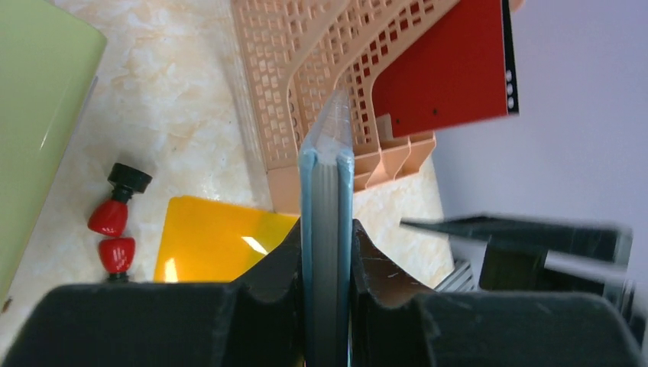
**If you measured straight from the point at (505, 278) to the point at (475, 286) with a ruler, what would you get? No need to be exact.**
74 cm

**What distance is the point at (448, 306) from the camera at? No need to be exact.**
3 cm

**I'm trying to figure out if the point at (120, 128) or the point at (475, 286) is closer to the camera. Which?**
the point at (120, 128)

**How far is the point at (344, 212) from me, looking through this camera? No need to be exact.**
8 cm

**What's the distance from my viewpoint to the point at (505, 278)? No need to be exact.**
23 cm

